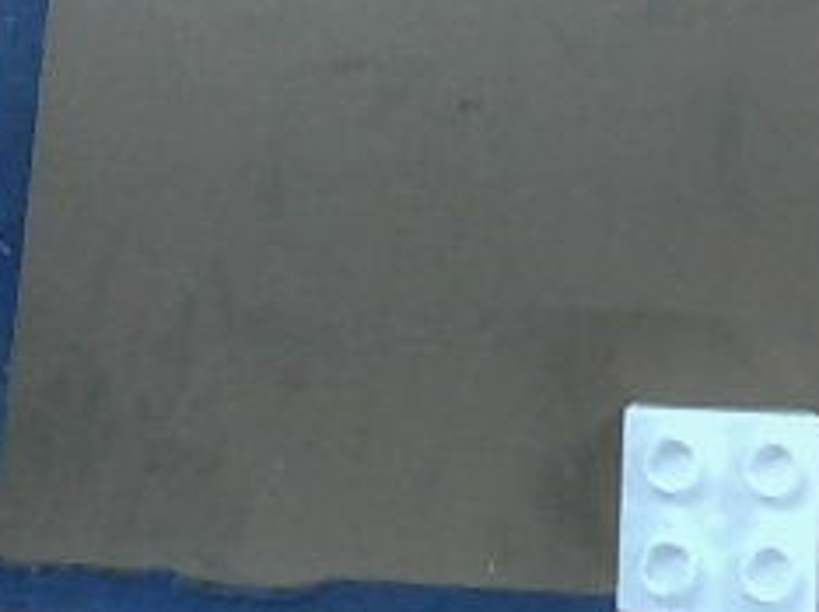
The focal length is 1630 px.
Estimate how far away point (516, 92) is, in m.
0.287
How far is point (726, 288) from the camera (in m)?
0.281
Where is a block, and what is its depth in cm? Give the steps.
Location: (722, 480)
Edge pixels: (620, 509), (816, 517)
Apparent span = sqrt((816 - 620)**2 + (517 - 509)**2) = 196 px
Physical span ~ 3.1 cm
Depth = focal length * physical span / apparent span = 1630 * 3.1 / 196 = 25.8 cm
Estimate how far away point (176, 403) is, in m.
0.282
